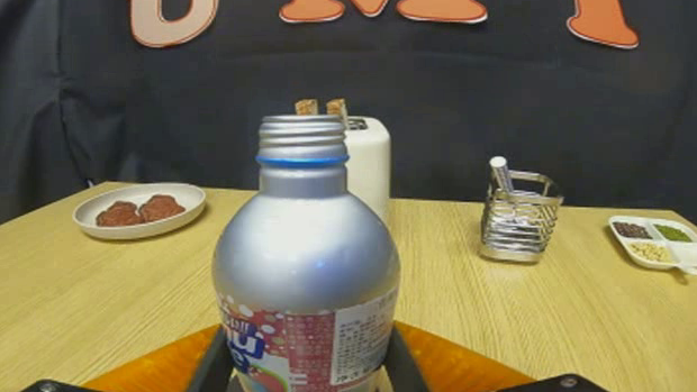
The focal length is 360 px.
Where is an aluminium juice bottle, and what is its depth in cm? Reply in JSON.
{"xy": [305, 289], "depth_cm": 10.2}
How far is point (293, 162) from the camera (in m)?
0.109
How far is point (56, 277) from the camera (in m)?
0.345
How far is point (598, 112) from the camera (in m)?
0.459
